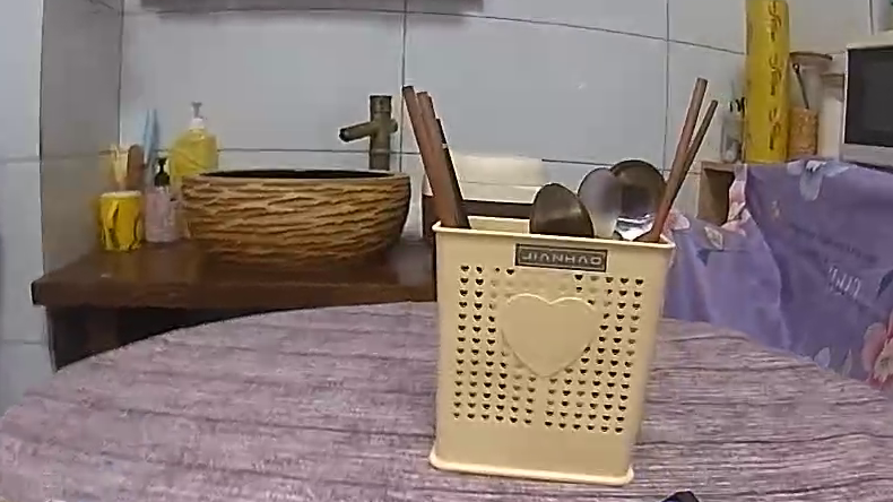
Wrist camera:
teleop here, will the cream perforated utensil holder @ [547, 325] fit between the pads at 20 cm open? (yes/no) yes
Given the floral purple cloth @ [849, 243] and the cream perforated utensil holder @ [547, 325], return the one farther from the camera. the floral purple cloth
